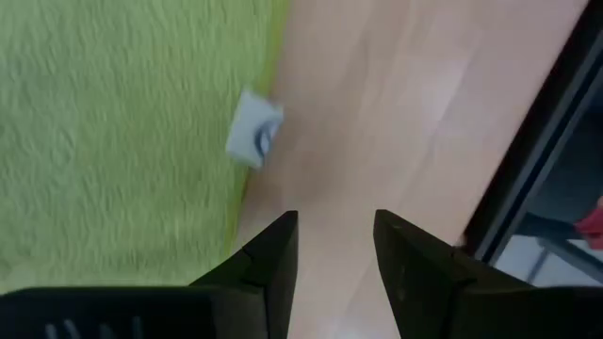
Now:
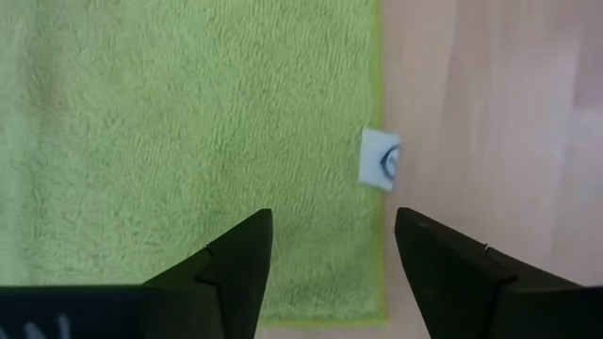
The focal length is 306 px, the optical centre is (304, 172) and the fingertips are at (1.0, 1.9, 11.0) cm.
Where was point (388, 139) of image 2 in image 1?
[270, 113]
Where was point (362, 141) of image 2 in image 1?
[239, 105]
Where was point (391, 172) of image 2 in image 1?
[264, 149]
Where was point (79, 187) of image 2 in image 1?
out of view
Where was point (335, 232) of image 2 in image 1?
[185, 202]
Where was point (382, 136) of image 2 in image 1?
[265, 107]
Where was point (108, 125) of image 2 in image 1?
out of view
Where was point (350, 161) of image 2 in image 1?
[220, 125]
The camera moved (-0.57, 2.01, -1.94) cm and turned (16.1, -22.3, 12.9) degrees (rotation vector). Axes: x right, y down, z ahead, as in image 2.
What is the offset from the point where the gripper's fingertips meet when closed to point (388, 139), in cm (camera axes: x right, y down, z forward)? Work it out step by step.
Match in image 1: (270, 113)
Lens distortion: small
Corrected for the turn = (270, 113) rotated by (-16.1, 22.3, -12.9) degrees = (388, 195)
Shift in y = 195 - 139 = 56 px
Pixels from centre = 195 - 172 = 23 px
Depth = (focal length * move down - pixels from centre * move ahead) / shift = (306 * 2.01 - 23 * (-1.94)) / 56 = (615.06 - (-44.62)) / 56 = 659.68 / 56 = 11.8 cm
Right of the camera = (x - centre x) * depth / focal length = (388 - 304) * 11.8 / 306 = 3.2 cm
Down from the camera = (y - centre y) * depth / focal length = (139 - 172) * 11.8 / 306 = -1.3 cm
From the fingertips = (right, down, depth) - fingertips = (3.2, -1.3, 11.8) - (1.0, 1.9, 11.0) = (2.2, -3.2, 0.8) cm
Between the fingers? no
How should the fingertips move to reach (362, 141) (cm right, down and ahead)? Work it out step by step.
Match in image 1: (239, 105)
Lens distortion: small
Corrected for the turn = (239, 105) rotated by (-16.1, 22.3, -12.9) degrees = (356, 195)
Shift in y = 195 - 141 = 54 px
Pixels from centre = 195 - 172 = 23 px
Depth = (focal length * move down - pixels from centre * move ahead) / shift = (306 * 2.01 - 23 * (-1.94)) / 54 = (615.06 - (-44.62)) / 54 = 659.68 / 54 = 12.2 cm
Right of the camera = (x - centre x) * depth / focal length = (362 - 304) * 12.2 / 306 = 2.3 cm
Down from the camera = (y - centre y) * depth / focal length = (141 - 172) * 12.2 / 306 = -1.2 cm
From the fingertips = (right, down, depth) - fingertips = (2.3, -1.2, 12.2) - (1.0, 1.9, 11.0) = (1.3, -3.1, 1.2) cm
Between the fingers? no
